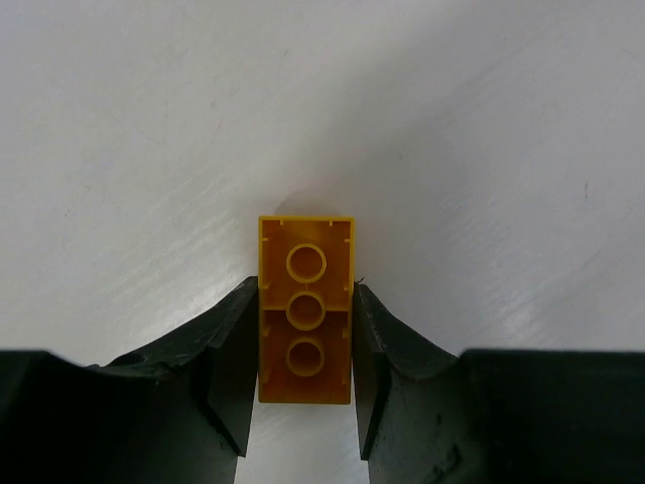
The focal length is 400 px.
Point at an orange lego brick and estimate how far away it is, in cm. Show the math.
Pixel: (305, 281)
Edges: (306, 217), (306, 402)
Apparent span = 402 − 217 = 185 px
Physical span ≈ 6.4 cm
Depth = focal length × physical span / apparent span = 400 × 6.4 / 185 = 13.8 cm
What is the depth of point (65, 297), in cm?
15.4
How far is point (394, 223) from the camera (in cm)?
14.9
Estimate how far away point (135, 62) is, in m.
0.15
